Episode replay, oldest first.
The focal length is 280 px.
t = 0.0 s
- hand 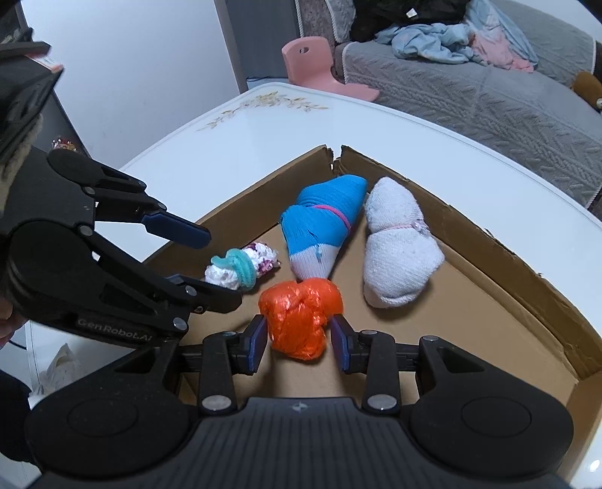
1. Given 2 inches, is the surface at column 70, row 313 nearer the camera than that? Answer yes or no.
no
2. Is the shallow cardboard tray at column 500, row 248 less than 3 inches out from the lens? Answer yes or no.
no
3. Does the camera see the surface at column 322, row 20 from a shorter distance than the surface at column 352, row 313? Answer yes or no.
no
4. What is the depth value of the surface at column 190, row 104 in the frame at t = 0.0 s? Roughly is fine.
about 40 inches
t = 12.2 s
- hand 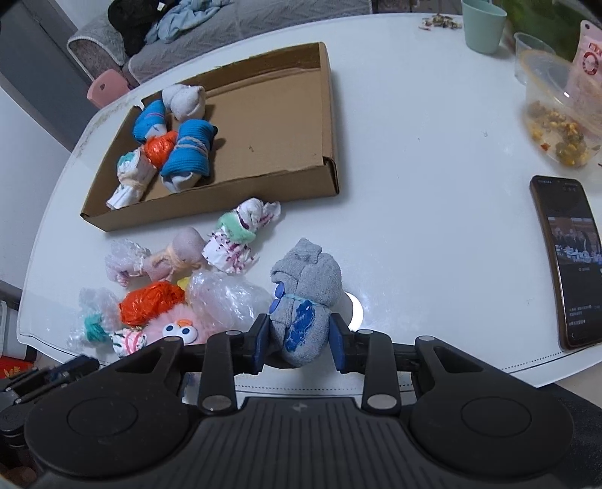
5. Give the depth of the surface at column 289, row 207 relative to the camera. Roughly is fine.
about 9 inches
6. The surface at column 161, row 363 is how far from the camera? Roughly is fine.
about 3 inches
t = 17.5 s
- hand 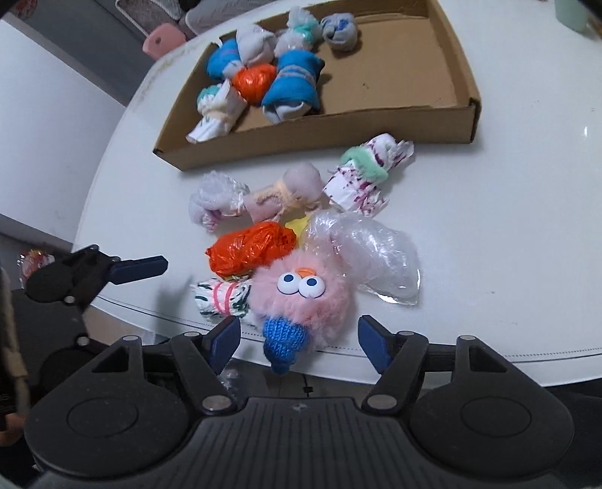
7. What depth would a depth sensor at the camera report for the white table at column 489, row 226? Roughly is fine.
about 6 inches
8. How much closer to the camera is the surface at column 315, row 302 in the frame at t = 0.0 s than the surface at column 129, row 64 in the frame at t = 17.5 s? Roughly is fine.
45 inches
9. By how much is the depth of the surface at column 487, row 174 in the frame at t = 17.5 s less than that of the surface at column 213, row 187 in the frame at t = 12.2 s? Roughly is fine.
2 inches
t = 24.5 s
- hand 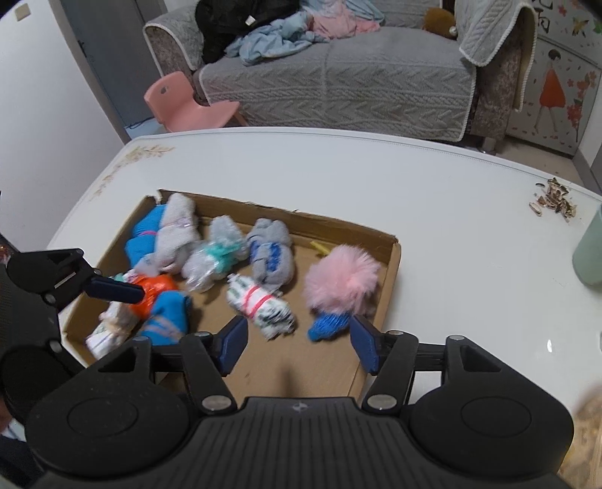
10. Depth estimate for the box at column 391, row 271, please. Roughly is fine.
about 8 inches
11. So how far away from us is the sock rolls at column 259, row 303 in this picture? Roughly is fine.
about 9 inches
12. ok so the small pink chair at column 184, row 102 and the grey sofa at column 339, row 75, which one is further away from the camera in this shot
the small pink chair
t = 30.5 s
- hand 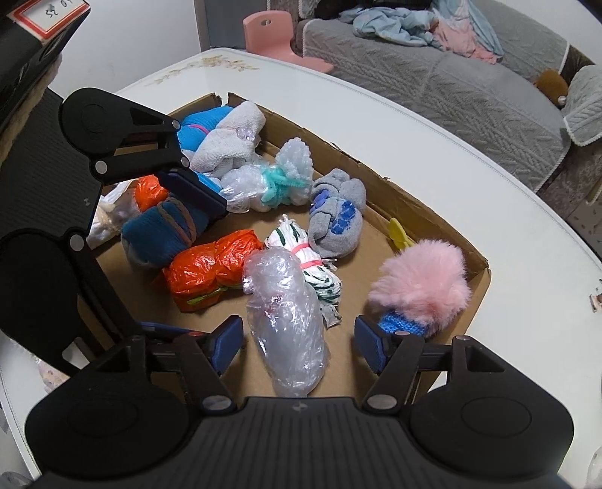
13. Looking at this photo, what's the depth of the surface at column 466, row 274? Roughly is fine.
about 7 inches
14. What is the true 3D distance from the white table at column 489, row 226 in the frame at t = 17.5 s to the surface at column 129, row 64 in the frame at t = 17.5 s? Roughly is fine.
about 84 inches
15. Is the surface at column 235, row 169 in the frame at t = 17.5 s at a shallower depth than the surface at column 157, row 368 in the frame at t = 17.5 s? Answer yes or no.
no
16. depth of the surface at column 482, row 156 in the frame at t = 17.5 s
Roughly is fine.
about 7 inches
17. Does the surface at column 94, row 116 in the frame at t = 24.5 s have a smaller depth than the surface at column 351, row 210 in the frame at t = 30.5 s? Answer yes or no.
no
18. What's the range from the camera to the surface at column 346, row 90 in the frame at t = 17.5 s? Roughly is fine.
about 9 inches
